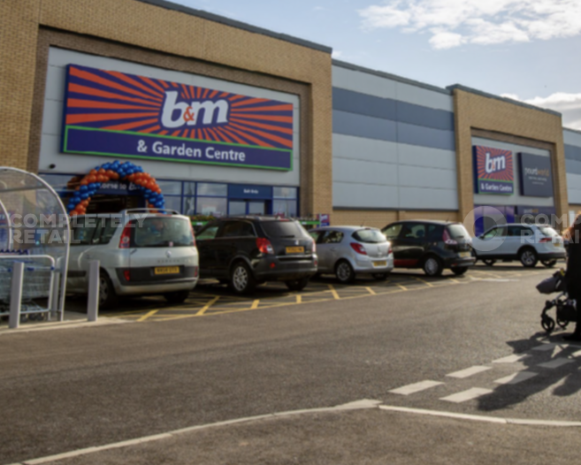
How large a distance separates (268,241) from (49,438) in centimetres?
849

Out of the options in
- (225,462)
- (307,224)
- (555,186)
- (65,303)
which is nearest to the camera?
(225,462)

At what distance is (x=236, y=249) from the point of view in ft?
40.4

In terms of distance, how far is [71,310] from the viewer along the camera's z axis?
10.5m

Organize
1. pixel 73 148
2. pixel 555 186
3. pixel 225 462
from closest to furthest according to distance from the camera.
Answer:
1. pixel 225 462
2. pixel 73 148
3. pixel 555 186

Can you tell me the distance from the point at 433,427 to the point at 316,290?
982 cm

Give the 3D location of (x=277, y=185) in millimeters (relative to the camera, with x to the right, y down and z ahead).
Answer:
(-550, -1979, 21808)

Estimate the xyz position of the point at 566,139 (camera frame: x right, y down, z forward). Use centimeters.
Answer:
(2068, -700, 3848)

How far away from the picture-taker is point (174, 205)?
745 inches

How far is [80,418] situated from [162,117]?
52.6ft

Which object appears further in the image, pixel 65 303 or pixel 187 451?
pixel 65 303

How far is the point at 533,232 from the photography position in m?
19.9

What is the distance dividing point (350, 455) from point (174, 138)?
17086mm

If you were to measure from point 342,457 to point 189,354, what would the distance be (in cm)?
348

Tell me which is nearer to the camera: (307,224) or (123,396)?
(123,396)

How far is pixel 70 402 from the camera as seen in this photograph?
14.3ft

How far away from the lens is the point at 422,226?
1633 centimetres

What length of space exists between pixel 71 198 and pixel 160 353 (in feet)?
37.0

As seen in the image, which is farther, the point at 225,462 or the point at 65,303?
the point at 65,303

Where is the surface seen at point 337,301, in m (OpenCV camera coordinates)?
(1.00, 1.48, 11.14)

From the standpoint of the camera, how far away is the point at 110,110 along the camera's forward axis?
1760cm

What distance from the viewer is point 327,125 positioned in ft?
76.5

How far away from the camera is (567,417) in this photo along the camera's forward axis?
391 centimetres
